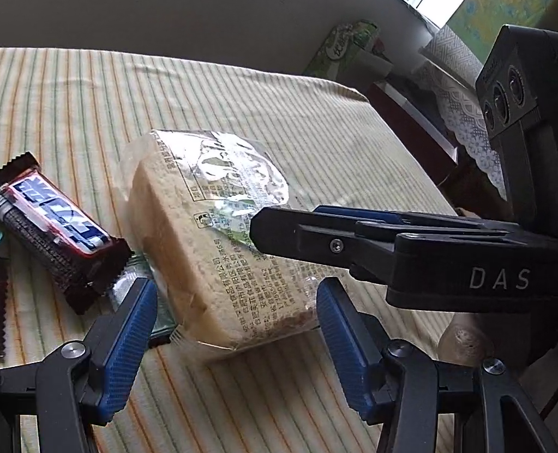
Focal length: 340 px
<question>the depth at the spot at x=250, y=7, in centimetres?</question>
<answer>63.2 cm</answer>
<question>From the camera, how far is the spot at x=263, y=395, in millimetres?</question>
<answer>140 mm</answer>
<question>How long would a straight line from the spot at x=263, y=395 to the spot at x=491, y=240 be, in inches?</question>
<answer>4.5 in</answer>
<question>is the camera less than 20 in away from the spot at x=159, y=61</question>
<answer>yes</answer>
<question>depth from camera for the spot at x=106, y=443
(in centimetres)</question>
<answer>9.3 cm</answer>
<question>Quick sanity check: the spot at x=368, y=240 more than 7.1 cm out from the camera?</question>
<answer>yes</answer>
